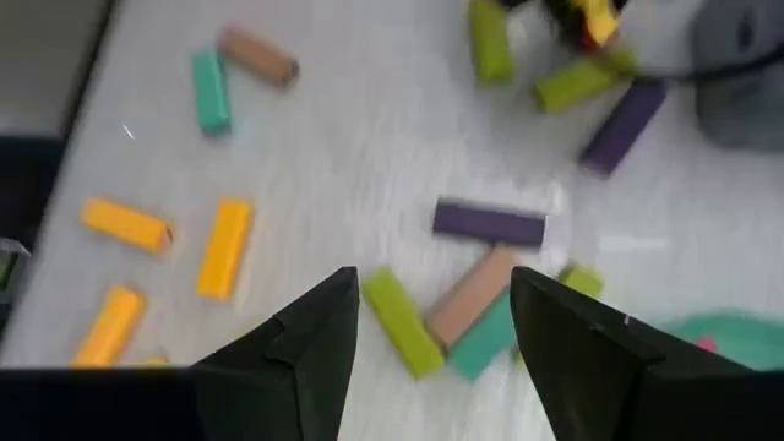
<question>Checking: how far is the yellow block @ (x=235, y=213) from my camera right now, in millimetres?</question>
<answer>306</answer>
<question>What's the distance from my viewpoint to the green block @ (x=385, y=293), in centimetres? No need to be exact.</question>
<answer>28</answer>
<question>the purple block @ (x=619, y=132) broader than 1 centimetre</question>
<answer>yes</answer>
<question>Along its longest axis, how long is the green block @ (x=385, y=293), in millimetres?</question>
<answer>75</answer>
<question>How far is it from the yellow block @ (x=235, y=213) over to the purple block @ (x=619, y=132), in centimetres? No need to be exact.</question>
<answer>29</answer>
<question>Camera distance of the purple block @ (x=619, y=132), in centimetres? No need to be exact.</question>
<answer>29</answer>
